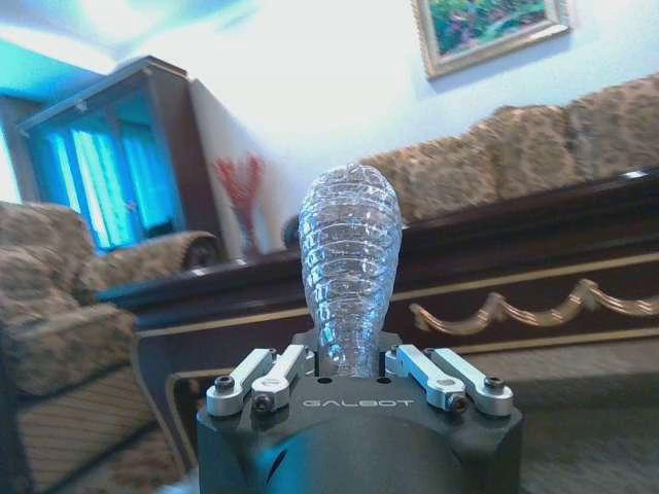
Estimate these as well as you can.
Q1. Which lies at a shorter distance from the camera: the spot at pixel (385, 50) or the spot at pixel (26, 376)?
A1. The spot at pixel (26, 376).

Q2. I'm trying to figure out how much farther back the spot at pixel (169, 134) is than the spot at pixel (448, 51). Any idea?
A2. 0.47 meters.

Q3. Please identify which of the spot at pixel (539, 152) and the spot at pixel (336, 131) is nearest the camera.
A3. The spot at pixel (539, 152).

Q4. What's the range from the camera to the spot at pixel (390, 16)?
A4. 2.62 meters.

